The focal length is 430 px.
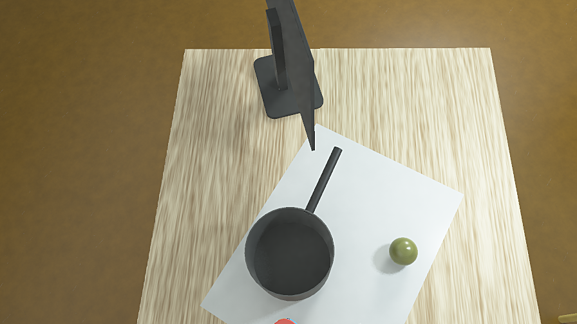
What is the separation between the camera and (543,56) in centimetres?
228.4

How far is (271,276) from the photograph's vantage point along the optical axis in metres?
1.03

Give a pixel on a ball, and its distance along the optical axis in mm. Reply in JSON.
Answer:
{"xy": [403, 251], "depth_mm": 978}

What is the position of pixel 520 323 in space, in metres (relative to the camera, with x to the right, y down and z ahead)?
(0.522, 0.364, 0.963)

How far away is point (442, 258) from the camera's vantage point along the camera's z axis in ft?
3.38

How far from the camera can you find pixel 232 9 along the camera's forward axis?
2.55m

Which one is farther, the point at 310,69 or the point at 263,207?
the point at 263,207

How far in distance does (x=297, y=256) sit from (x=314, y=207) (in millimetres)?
148

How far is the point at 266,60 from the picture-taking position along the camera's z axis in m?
1.29

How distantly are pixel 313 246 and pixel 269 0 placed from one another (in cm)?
65.8

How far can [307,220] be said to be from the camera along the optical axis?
104.1 centimetres

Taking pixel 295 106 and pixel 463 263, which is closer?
pixel 463 263

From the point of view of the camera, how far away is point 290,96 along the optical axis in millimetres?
1233

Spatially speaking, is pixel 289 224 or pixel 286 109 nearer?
pixel 289 224

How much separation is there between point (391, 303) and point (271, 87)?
67.0 cm

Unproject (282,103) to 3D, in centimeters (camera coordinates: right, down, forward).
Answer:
(-1.8, -16.7, 122.5)

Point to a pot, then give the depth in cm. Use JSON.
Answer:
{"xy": [293, 247], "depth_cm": 105.9}

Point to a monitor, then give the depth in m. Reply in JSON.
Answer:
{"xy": [297, 67], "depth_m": 0.901}

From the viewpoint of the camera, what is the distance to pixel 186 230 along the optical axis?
3.604ft

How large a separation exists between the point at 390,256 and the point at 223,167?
492 millimetres
